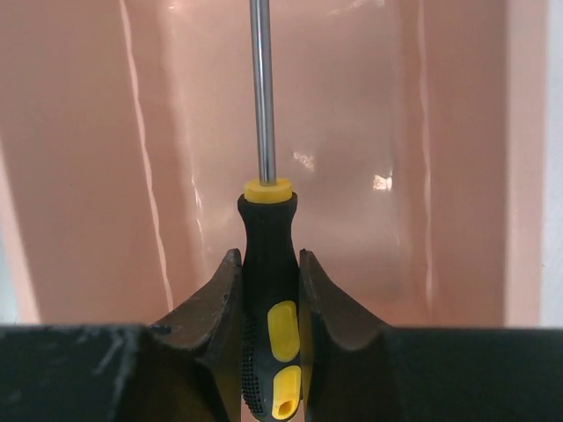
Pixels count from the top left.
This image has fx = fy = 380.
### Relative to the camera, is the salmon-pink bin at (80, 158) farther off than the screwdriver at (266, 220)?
Yes

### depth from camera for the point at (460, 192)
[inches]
About 7.1 in

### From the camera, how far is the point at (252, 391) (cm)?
About 13.1 cm

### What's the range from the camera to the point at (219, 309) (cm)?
About 8.8 cm

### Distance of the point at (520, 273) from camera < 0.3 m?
Yes

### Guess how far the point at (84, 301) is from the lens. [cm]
About 20.0 cm

